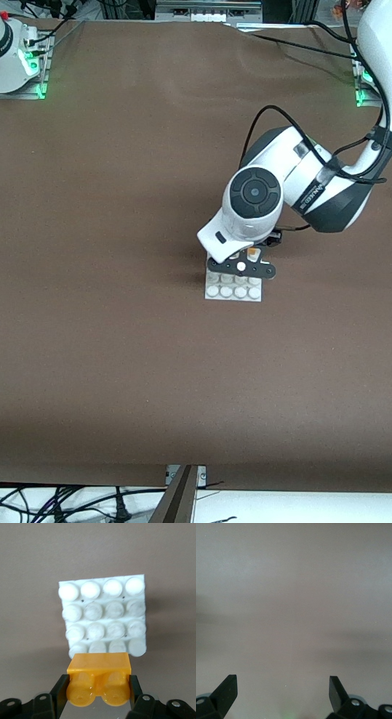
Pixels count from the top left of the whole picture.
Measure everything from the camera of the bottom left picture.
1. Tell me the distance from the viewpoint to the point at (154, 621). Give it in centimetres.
25.4 centimetres.
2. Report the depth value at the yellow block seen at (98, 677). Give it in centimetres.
15.2 centimetres.
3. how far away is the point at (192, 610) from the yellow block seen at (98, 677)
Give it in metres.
0.192 metres.
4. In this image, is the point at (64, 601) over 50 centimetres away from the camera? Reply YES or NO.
NO.
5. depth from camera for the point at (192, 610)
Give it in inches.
9.6 inches.
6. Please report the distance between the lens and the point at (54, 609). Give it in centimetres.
26.1 centimetres.
